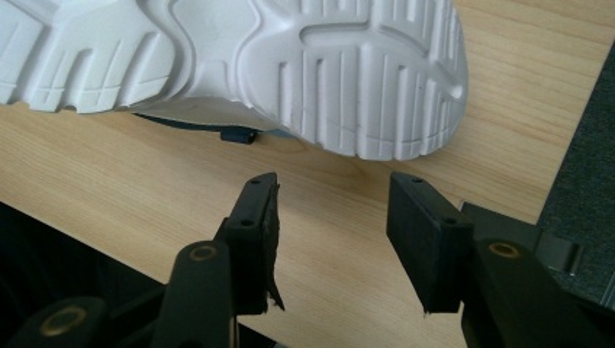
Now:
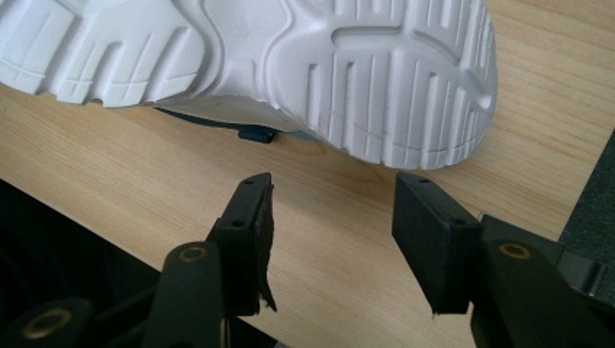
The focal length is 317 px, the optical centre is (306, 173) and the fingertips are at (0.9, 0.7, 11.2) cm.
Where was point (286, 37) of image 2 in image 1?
[255, 37]
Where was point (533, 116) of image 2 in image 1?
[505, 104]
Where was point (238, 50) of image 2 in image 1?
[209, 52]
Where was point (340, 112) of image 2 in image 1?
[312, 108]
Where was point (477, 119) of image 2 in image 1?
[450, 109]
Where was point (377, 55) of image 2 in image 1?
[346, 51]
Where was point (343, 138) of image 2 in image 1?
[316, 133]
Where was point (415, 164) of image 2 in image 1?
[390, 155]
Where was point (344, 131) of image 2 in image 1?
[317, 126]
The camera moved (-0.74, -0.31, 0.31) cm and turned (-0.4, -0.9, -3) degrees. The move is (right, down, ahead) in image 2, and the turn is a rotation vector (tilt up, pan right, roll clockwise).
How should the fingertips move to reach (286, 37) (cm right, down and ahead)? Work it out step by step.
Same point in image 1: (255, 37)
Lens distortion: small
Corrected for the turn = (255, 37) rotated by (0.4, 0.9, 3) degrees = (267, 32)
Parallax in x = 267 - 286 = -19 px
Pixels from centre = 267 - 306 = -39 px
Depth = (focal length · move right - pixels from centre · move ahead) / parallax = (317 · (-0.74) - (-39) · 0.31) / (-19) = (-234.58 - (-12.09)) / (-19) = -222.49 / (-19) = 11.7 cm
Right of the camera = (x - centre x) · depth / focal length = (286 - 306) · 11.7 / 317 = -0.7 cm
Down from the camera = (y - centre y) · depth / focal length = (37 - 173) · 11.7 / 317 = -5.0 cm
From the fingertips = (right, down, depth) - fingertips = (-0.7, -5.0, 11.7) - (0.9, 0.7, 11.2) = (-1.6, -5.7, 0.5) cm
Between the fingers? no
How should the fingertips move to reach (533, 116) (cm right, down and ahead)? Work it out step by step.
Same point in image 1: (505, 104)
Lens distortion: small
Corrected for the turn = (505, 104) rotated by (0.4, 0.9, 3) degrees = (516, 112)
Parallax in x = 516 - 533 = -17 px
Pixels from centre = 516 - 306 = 210 px
Depth = (focal length · move right - pixels from centre · move ahead) / parallax = (317 · (-0.74) - 210 · 0.31) / (-17) = (-234.58 - 65.1) / (-17) = -299.68 / (-17) = 17.6 cm
Right of the camera = (x - centre x) · depth / focal length = (533 - 306) · 17.6 / 317 = 12.6 cm
Down from the camera = (y - centre y) · depth / focal length = (116 - 173) · 17.6 / 317 = -3.2 cm
From the fingertips = (right, down, depth) - fingertips = (12.6, -3.2, 17.6) - (0.9, 0.7, 11.2) = (11.7, -3.9, 6.4) cm
Between the fingers? no
